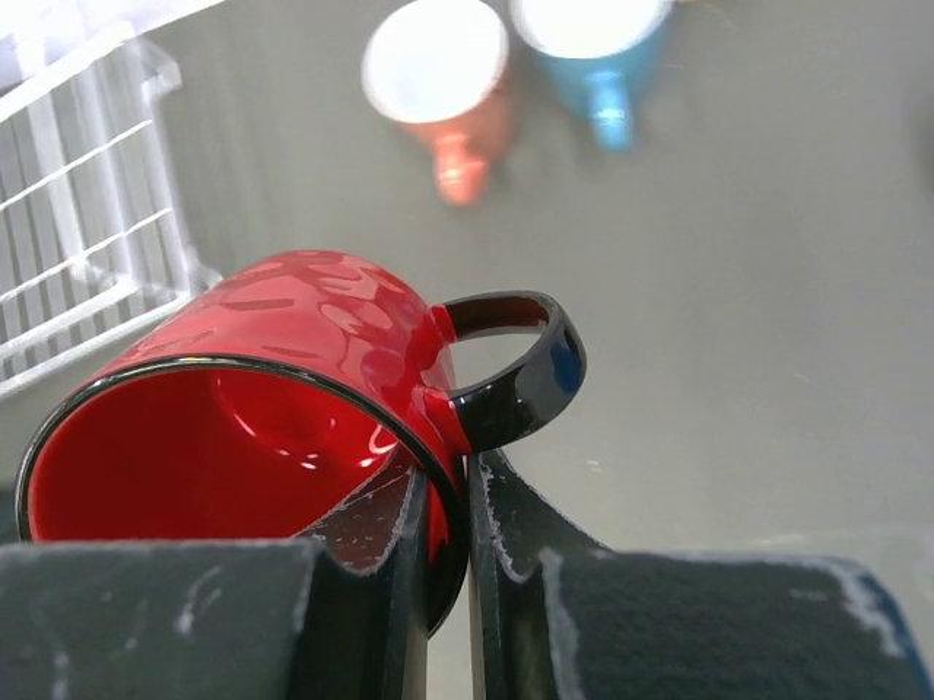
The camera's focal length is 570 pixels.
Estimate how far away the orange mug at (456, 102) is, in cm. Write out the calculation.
Actual size ≈ 8.8 cm
Edges: (371, 102), (510, 102)
Size in pixels = 510 - 371 = 139 px
Distance = focal length * actual size / size in pixels = 570 * 8.8 / 139 = 36.1 cm
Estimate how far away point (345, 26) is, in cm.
48.2
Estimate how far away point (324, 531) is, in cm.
7.9
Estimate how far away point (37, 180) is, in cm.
54.9
